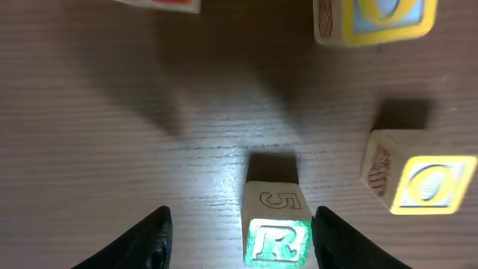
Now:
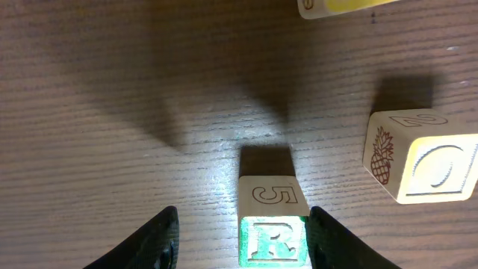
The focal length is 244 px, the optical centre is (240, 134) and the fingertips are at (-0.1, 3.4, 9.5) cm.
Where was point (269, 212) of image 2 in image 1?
[275, 216]
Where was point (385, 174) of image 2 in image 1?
[381, 187]
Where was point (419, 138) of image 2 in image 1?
[413, 156]
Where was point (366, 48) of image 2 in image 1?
[371, 72]
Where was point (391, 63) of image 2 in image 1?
[392, 88]
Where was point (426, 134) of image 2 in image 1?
[419, 153]
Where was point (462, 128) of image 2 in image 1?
[451, 150]
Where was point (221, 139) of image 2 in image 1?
[233, 146]
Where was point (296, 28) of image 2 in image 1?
[310, 50]
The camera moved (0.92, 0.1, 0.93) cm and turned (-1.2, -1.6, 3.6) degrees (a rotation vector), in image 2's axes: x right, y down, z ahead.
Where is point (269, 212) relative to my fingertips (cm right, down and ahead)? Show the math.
In image 1: (275, 216)
Lens distortion: small
With the camera's turn undone = (275, 216) rotated by (1.2, 1.6, -3.6) degrees = (287, 208)
Disparity in x = 287 - 269 = 18 px
Pixels from centre = 287 - 240 = 47 px
Depth = (focal length * move right - pixels from centre * move ahead) / disparity = (244 * 0.92 - 47 * 0.93) / 18 = (224.48 - 43.71) / 18 = 180.77 / 18 = 10.0 cm
Right of the camera = (x - centre x) * depth / focal length = (269 - 240) * 10.0 / 244 = 1.2 cm
Down from the camera = (y - centre y) * depth / focal length = (212 - 134) * 10.0 / 244 = 3.2 cm
From the fingertips = (right, down, depth) - fingertips = (1.2, 3.2, 10.0) - (-0.1, 3.4, 9.5) = (1.3, -0.2, 0.5) cm
Between the fingers? maybe
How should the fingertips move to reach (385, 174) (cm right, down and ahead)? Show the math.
In image 1: (381, 187)
Lens distortion: small
With the camera's turn undone = (381, 187) rotated by (1.2, 1.6, -3.6) degrees = (393, 173)
Disparity in x = 393 - 385 = 8 px, too small to triangulate
Depth by eye ~ 10.3 cm
Right of the camera = (x - centre x) * depth / focal length = (385 - 240) * 10.3 / 244 = 6.1 cm
Down from the camera = (y - centre y) * depth / focal length = (174 - 134) * 10.3 / 244 = 1.7 cm
From the fingertips = (right, down, depth) - fingertips = (6.1, 1.7, 10.3) - (-0.1, 3.4, 9.5) = (6.2, -1.7, 0.8) cm
Between the fingers? no
